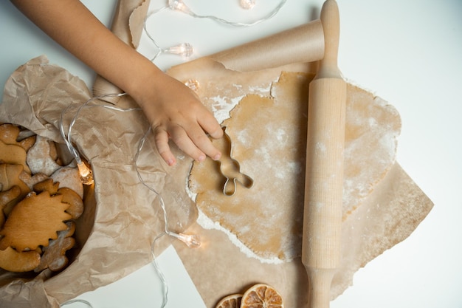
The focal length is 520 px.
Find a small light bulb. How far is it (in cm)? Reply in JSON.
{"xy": [187, 239], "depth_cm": 57.0}
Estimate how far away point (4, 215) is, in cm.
53.1
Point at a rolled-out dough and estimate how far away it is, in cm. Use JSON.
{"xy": [285, 165], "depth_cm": 58.8}
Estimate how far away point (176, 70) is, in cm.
59.6
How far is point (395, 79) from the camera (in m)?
0.604
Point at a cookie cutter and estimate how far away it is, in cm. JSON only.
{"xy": [232, 170], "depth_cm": 58.8}
